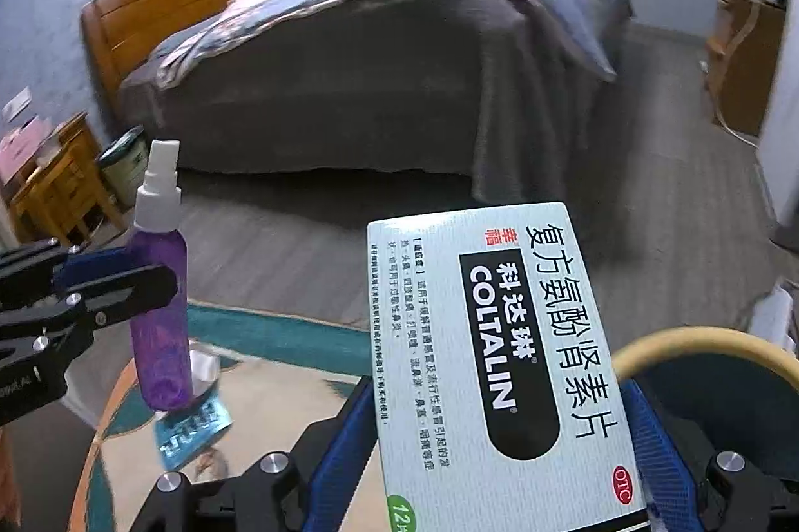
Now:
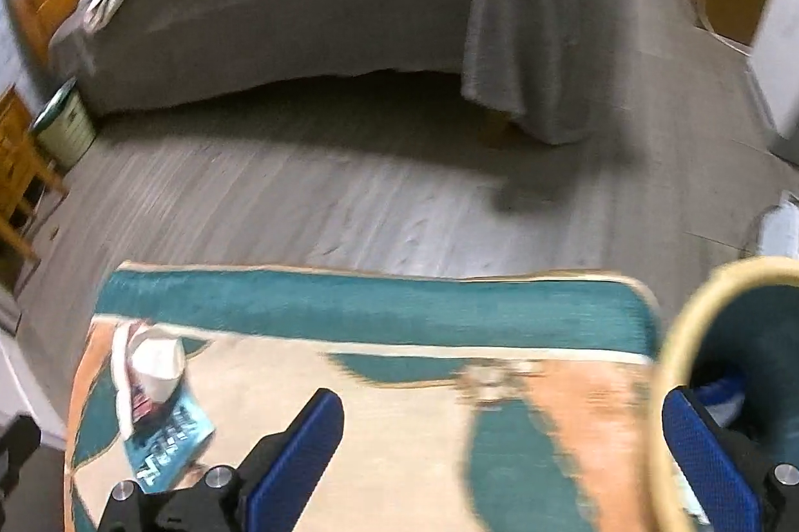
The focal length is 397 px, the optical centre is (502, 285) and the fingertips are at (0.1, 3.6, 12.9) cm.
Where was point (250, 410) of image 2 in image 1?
[263, 414]
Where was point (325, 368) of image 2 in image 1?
[324, 390]
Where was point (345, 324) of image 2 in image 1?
[350, 361]
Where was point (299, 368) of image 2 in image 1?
[307, 388]
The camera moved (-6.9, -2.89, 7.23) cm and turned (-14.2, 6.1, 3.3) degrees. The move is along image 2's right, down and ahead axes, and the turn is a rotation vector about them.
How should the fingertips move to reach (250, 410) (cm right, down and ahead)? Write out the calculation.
In image 1: (263, 414)
Lens distortion: too large to triangulate
Depth ≈ 21.9 cm
Right of the camera ≈ -17.1 cm
Down from the camera ≈ 8.5 cm
From the fingertips = (right, down, depth) - fingertips = (-17.1, 8.5, 21.9) - (0.1, 3.6, 12.9) = (-17.2, 4.9, 9.0) cm
Is that point where the fingertips would close? no
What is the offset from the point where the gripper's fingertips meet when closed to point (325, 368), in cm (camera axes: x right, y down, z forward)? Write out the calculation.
In image 1: (324, 390)
Lens distortion: too large to triangulate
Depth ≈ 23.1 cm
Right of the camera ≈ -11.3 cm
Down from the camera ≈ 5.3 cm
From the fingertips = (right, down, depth) - fingertips = (-11.3, 5.3, 23.1) - (0.1, 3.6, 12.9) = (-11.4, 1.7, 10.2) cm
Is that point where the fingertips would close? no
